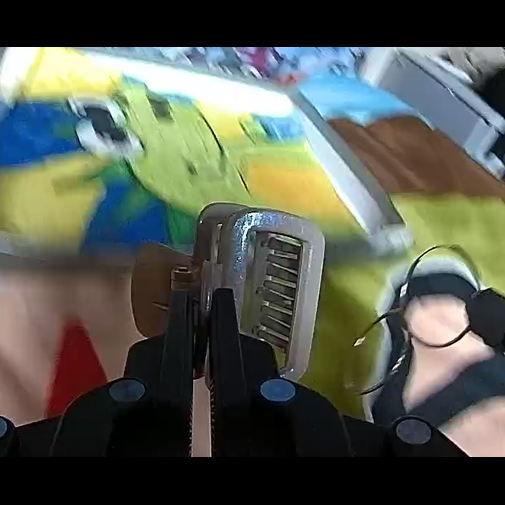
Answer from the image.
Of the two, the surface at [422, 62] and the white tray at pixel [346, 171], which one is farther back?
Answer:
The surface at [422, 62].
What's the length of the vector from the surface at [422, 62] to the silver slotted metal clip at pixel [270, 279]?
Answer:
118.3 cm.
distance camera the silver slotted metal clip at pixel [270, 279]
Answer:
14.2 cm.
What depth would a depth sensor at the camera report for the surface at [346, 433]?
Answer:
7.4 cm.
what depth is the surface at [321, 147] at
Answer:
48.4 cm.
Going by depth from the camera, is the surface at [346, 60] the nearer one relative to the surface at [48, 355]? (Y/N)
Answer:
N.
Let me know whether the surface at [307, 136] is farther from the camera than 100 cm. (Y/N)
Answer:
N.
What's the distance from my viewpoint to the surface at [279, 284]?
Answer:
14.3 cm.
